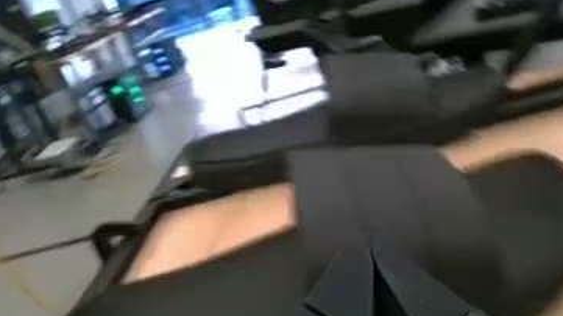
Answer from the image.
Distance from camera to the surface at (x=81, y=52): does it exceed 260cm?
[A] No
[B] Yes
[B]
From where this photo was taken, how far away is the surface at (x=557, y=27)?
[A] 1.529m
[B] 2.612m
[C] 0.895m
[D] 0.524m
[C]
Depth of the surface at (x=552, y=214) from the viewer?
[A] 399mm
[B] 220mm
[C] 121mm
[B]
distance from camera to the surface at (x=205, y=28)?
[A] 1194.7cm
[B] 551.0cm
[B]
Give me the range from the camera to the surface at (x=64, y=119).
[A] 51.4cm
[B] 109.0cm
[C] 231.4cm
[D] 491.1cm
[D]
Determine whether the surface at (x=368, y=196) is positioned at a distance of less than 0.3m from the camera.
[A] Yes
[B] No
[A]
